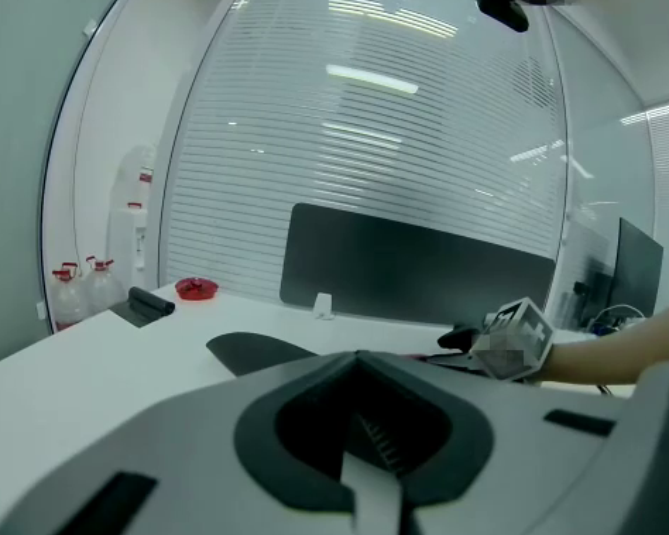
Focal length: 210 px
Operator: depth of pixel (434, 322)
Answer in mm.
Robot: roughly 521 millimetres
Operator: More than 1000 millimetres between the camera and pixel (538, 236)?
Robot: no
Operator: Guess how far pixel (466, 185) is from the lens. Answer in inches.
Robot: roughly 19.3 inches
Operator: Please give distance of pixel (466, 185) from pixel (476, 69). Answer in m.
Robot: roughly 0.401 metres
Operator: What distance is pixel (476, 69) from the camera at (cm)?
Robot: roughly 41.6 centimetres
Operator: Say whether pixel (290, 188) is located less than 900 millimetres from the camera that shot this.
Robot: yes
